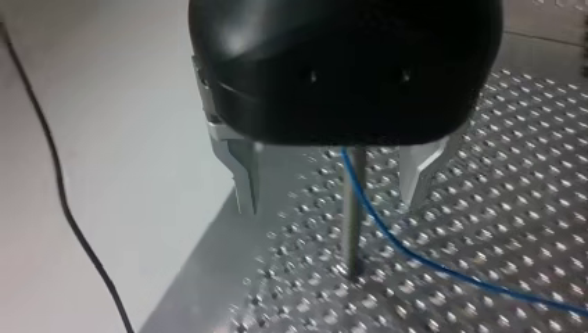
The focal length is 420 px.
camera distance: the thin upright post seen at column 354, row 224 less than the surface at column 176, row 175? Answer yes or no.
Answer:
yes
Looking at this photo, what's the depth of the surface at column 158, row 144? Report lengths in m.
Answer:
around 0.389 m
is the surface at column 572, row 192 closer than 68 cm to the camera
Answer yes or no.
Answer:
yes
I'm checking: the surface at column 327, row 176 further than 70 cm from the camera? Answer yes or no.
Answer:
no
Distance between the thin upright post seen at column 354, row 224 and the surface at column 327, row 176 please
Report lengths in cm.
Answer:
around 10.5 cm
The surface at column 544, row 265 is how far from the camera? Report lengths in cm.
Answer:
around 29.1 cm
